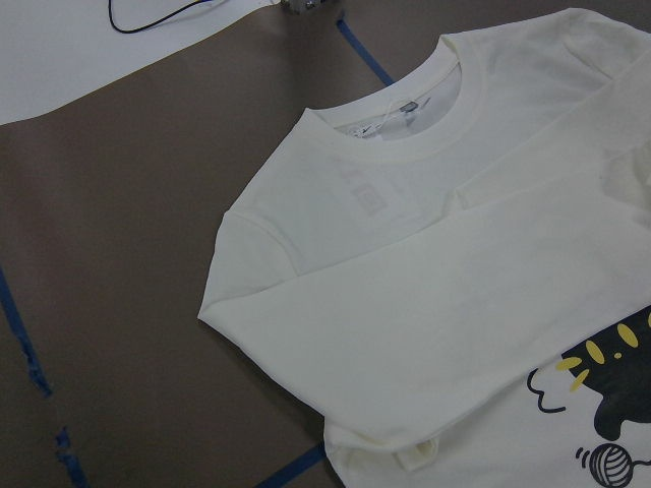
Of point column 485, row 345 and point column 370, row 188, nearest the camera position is point column 485, row 345.
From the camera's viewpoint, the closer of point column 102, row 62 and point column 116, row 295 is point column 116, row 295.
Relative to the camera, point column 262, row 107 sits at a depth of 0.461 m.
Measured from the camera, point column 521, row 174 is 0.423 m away.
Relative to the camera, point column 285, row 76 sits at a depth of 0.475 m.
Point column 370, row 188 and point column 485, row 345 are 0.163 m apart.
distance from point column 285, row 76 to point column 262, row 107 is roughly 0.043 m
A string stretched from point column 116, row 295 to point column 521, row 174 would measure 0.364 m.
